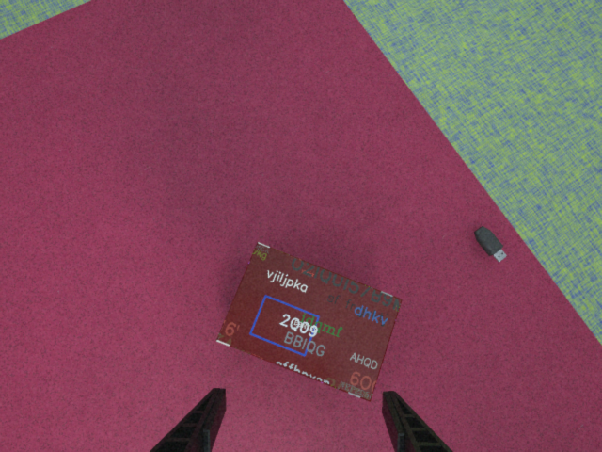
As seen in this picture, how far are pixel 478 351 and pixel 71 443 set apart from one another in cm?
26.8

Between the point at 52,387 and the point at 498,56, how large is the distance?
46.92 inches

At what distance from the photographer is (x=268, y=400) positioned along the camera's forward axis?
0.857 feet

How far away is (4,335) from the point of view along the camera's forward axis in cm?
25.6

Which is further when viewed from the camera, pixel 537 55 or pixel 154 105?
pixel 537 55

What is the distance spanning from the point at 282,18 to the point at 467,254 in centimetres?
23.5

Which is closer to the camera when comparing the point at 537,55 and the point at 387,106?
the point at 387,106

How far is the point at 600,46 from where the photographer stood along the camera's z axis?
3.635 ft

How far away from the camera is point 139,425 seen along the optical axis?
0.25m

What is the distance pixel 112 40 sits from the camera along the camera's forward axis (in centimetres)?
31.0

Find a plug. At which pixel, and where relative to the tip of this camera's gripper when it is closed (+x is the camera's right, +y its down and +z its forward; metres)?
(489, 243), offset (0.134, -0.053, 0.139)

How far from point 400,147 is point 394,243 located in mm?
76

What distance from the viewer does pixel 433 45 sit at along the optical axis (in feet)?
3.47

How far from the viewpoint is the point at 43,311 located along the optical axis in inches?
10.28

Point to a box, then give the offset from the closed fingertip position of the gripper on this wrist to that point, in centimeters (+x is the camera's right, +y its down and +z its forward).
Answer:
(310, 321), offset (0.4, -1.4, 6.8)

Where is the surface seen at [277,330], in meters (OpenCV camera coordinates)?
(-0.013, 0.056, 0.217)

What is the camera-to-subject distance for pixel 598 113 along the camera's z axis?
1.06 meters

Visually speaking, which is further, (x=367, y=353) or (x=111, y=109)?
(x=111, y=109)

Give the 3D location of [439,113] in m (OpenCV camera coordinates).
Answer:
(0.347, -0.281, 1.013)
